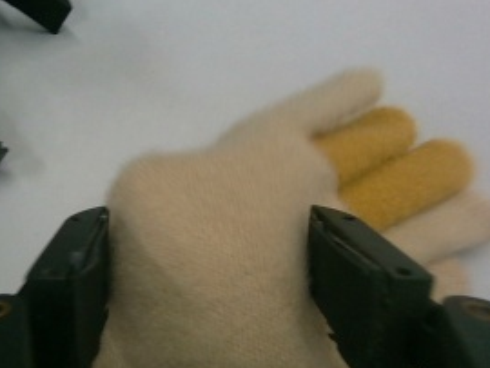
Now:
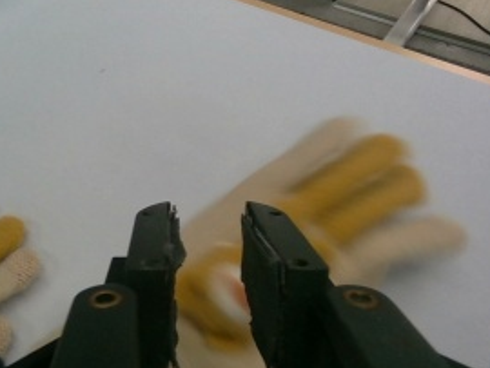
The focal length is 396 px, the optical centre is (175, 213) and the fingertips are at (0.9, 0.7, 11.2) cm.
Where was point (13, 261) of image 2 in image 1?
[470, 202]
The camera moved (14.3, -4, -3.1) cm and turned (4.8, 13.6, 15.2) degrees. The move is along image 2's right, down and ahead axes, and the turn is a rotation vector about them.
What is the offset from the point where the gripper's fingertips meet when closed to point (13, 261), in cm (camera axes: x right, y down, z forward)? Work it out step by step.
In image 1: (470, 202)
Lens distortion: small
Without the rotation = (470, 202) rotated by (-4.8, -13.6, -15.2) degrees = (337, 179)
Disparity in x = 337 - 13 = 324 px
Pixels from centre = 337 - 175 = 162 px
Depth = (focal length × move right - pixels from centre × move ahead) / disparity = (396 × 14.3 - 162 × (-3.1)) / 324 = (5662.8 - (-502.2)) / 324 = 6165 / 324 = 19.0 cm
Right of the camera = (x - centre x) × depth / focal length = (13 - 175) × 19.0 / 396 = -7.8 cm
Down from the camera = (y - centre y) × depth / focal length = (261 - 213) × 19.0 / 396 = 2.3 cm
From the fingertips = (right, down, depth) - fingertips = (-7.8, 2.3, 19.0) - (0.9, 0.7, 11.2) = (-8.7, 1.6, 7.8) cm
Between the fingers? no
